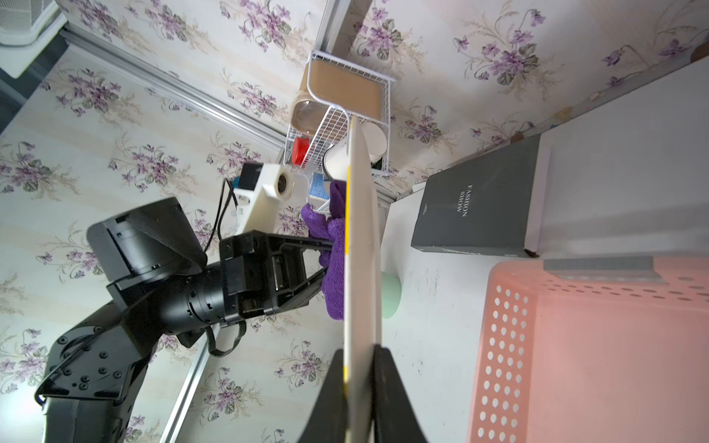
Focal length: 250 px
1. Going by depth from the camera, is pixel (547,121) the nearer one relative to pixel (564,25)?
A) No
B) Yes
A)
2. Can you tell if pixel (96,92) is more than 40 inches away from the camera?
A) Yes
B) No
B)
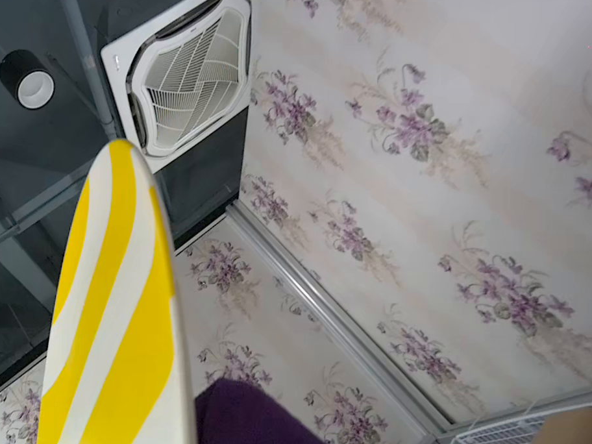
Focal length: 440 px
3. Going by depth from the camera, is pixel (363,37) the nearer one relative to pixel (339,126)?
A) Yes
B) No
A)
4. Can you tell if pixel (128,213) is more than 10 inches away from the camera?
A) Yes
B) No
B)
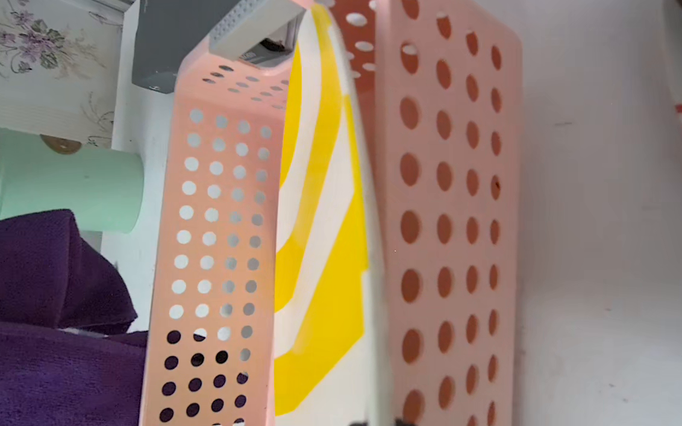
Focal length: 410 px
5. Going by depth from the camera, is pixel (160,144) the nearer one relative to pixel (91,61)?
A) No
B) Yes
B)
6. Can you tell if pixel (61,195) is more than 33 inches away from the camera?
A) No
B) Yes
A)
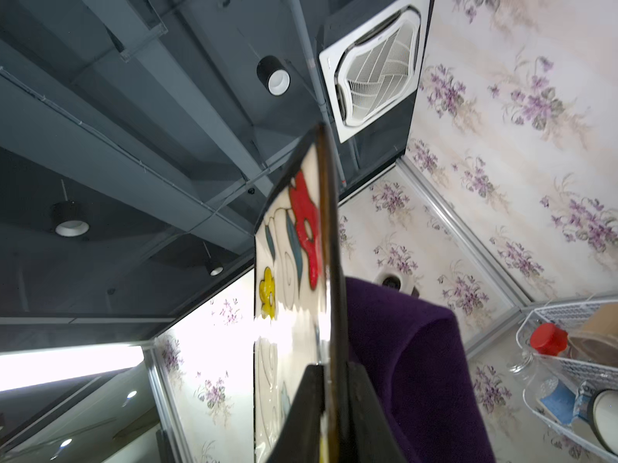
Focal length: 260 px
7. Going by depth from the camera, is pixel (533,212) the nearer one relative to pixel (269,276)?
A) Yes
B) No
B)
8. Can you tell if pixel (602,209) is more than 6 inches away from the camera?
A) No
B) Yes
B)
